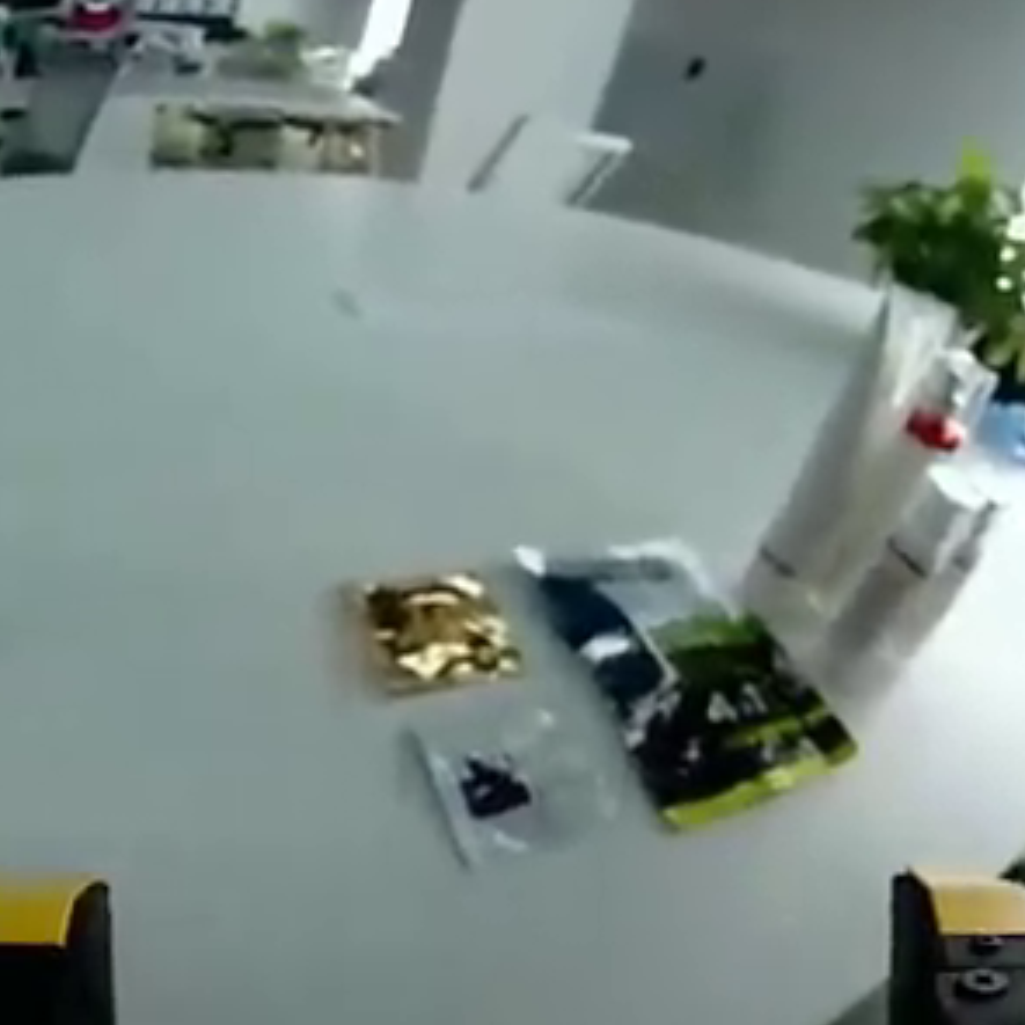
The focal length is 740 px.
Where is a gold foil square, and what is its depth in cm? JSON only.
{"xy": [443, 630], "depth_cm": 31.4}
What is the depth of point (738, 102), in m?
2.462
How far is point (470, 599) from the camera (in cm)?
33.3
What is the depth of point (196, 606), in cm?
29.0
